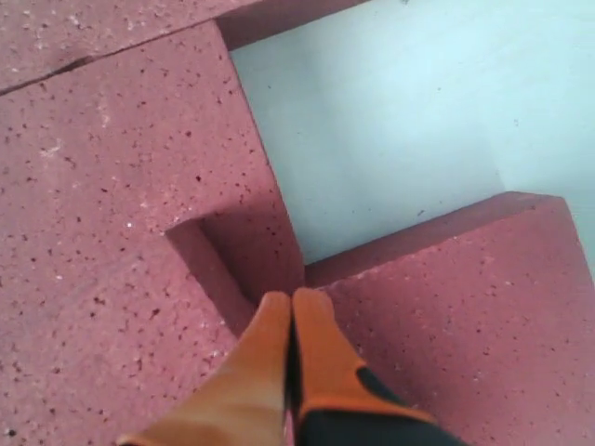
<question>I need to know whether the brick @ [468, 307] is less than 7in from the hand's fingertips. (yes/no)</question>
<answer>Yes.</answer>
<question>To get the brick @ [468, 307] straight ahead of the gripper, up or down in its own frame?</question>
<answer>Down.</answer>
